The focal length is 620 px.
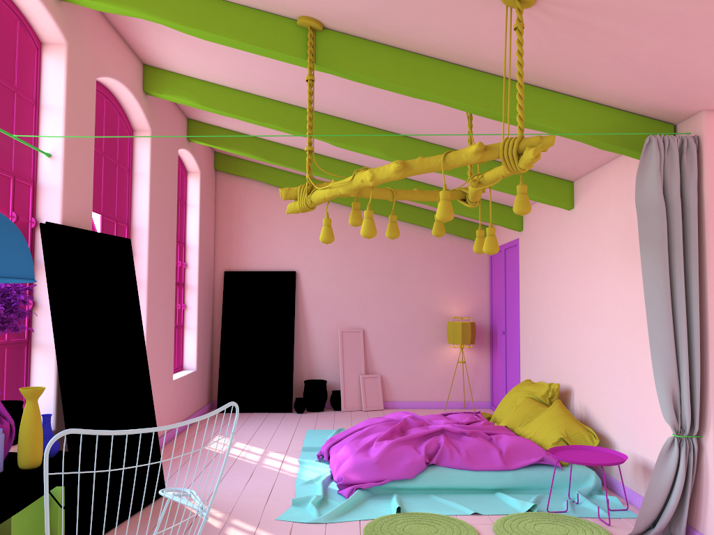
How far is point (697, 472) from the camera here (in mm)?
4170

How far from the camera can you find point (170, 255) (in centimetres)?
747

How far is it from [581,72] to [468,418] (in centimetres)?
404

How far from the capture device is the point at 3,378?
4206mm

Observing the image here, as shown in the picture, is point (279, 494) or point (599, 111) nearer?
point (599, 111)

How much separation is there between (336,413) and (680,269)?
6.27 meters

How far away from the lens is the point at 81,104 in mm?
4921

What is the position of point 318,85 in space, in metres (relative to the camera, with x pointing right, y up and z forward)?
(-0.35, 1.73, 5.64)

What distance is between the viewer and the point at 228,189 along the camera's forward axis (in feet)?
33.1

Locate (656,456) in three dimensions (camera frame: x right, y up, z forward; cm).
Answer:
(229, -139, 472)

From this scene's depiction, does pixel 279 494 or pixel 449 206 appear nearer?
pixel 449 206

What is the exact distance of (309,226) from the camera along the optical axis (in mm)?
10073

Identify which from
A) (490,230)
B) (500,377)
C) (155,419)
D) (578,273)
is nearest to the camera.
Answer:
(490,230)

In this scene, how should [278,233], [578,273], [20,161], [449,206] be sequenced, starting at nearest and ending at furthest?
[449,206], [20,161], [578,273], [278,233]

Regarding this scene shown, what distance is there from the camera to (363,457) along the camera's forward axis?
5461 mm

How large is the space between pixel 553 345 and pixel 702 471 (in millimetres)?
2975

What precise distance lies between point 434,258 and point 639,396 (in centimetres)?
534

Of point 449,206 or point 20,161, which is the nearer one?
point 449,206

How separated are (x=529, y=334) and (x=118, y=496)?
5.28 metres

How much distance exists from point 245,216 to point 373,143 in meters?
4.16

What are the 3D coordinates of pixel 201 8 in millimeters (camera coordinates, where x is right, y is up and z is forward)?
(-1110, 1904, 4422)

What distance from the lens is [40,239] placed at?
4585 millimetres

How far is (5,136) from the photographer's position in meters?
4.21
